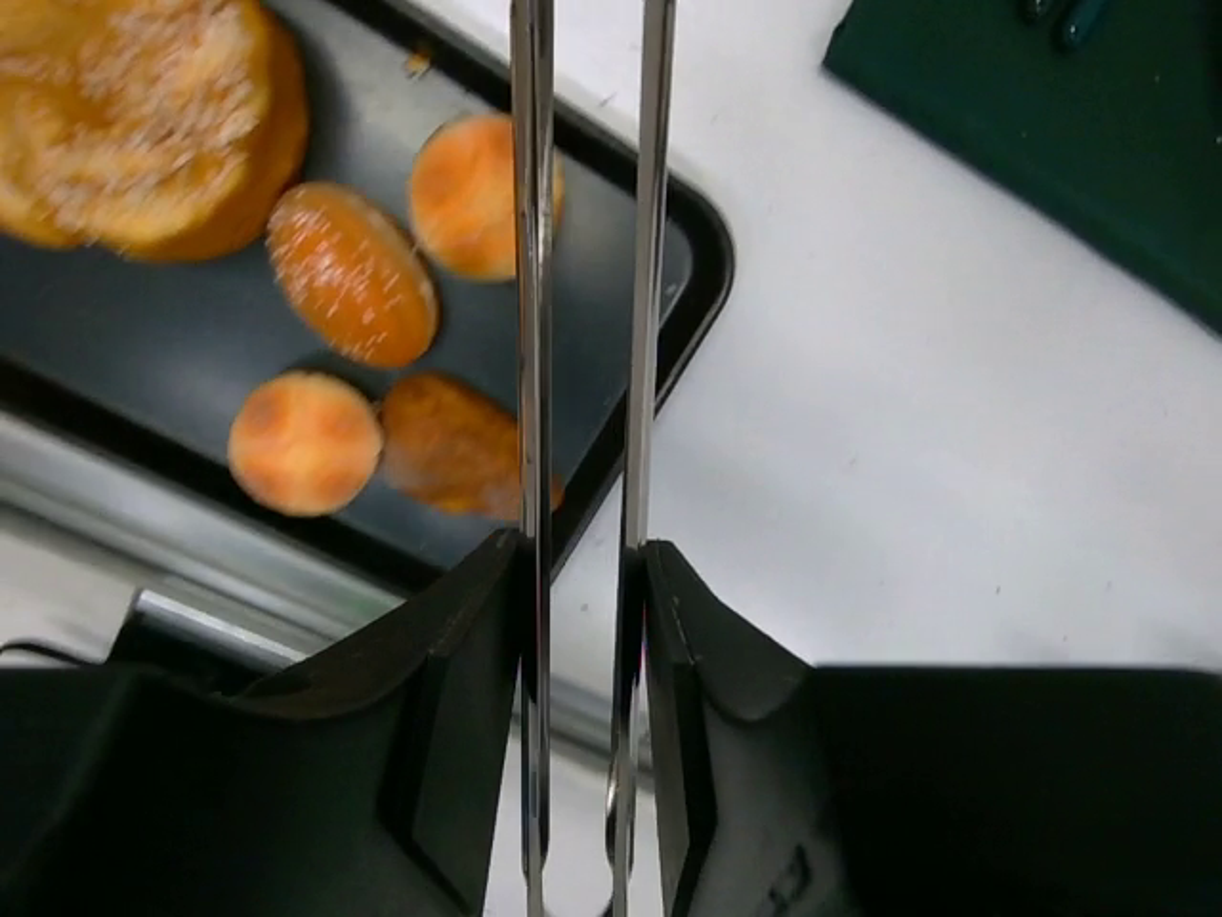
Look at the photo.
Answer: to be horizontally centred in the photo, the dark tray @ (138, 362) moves right.
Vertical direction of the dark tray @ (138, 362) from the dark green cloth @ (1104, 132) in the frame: down
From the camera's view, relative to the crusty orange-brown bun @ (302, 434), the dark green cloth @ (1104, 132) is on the right.
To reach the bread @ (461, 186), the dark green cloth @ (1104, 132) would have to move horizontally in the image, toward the left.
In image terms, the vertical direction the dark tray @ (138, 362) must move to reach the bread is up.
